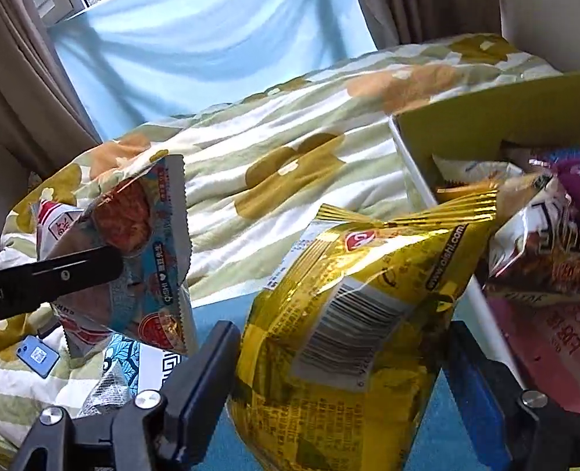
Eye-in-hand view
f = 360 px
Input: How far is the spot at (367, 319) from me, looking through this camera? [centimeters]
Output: 9
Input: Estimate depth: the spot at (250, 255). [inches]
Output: 26
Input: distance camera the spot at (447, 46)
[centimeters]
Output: 100
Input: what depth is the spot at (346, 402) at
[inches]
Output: 4
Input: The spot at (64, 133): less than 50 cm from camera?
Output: No.
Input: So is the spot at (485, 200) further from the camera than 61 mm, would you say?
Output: Yes.
